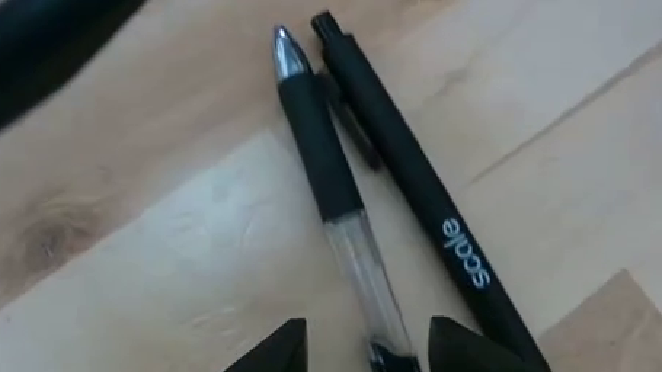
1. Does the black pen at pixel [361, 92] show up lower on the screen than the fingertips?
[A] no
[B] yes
A
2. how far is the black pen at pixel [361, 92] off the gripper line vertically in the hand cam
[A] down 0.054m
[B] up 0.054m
B
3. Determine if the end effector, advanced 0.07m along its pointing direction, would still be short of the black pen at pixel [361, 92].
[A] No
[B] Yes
A
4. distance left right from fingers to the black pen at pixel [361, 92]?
left 0.002m
